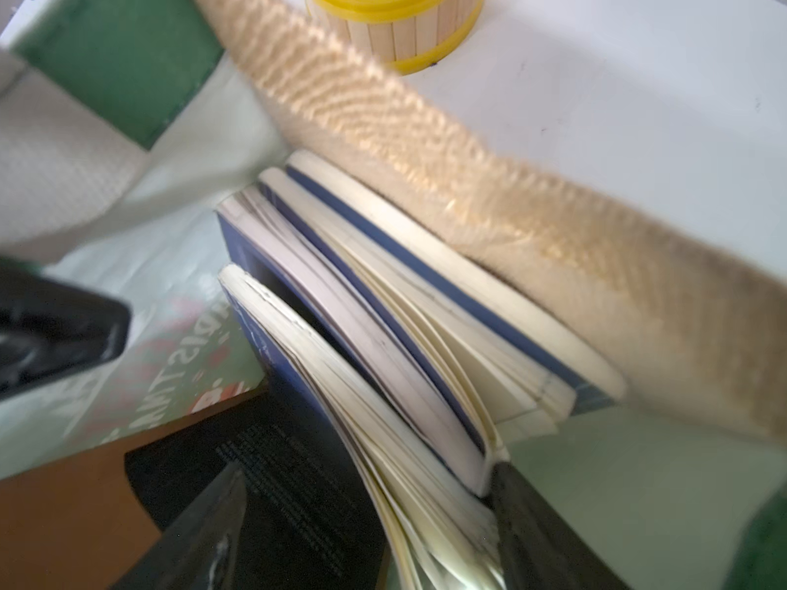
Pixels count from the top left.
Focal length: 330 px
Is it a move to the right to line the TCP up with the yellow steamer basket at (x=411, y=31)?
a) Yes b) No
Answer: a
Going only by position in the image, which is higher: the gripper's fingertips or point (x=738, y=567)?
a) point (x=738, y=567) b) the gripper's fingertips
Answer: b
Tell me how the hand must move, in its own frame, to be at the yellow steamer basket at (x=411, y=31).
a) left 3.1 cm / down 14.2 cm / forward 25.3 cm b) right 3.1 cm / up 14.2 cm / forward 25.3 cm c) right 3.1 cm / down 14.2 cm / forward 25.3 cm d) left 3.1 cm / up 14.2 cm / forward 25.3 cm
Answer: b
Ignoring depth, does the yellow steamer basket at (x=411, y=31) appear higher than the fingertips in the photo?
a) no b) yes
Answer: b
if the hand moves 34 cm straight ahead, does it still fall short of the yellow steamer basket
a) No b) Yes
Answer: a
